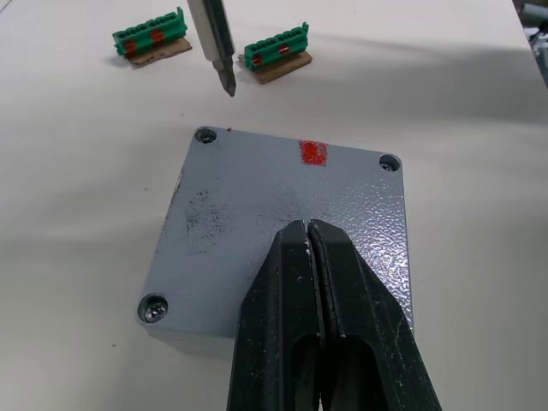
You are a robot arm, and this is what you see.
distance from the surface at <362, 195> to the surface at <372, 214> is roughly 0.3 in
From the lens, the lid at <274, 197> is about 4.1 in away.
The surface at <362, 195> appears at a camera distance of 4.2 in.
A string stretched from the surface at <373, 159> to the lid at <274, 197> would measure 1.5 in.
The estimated distance from the surface at <209, 232> to the surface at <50, 396> is 3.1 in.
The Euclidean distance from the surface at <311, 198> to the surface at <365, 157> measures 1.0 in.
From the viewpoint of this photo, the surface at <311, 198> is 4.1 in away.
